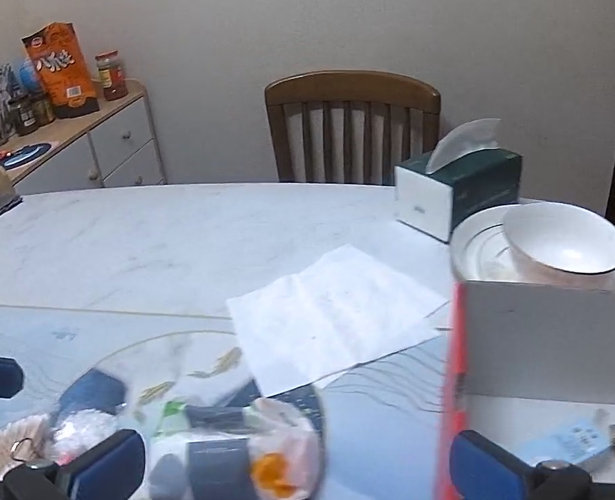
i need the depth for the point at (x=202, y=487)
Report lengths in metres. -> 0.302 metres, roughly.
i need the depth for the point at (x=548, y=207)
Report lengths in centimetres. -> It's 44.6 centimetres away.
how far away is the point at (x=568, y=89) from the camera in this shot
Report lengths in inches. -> The depth is 45.2 inches.
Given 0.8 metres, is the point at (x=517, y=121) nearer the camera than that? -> no
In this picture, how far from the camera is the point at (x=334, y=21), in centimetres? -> 119.4 centimetres, roughly.
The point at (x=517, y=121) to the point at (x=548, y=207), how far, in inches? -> Straight line: 35.2 inches.
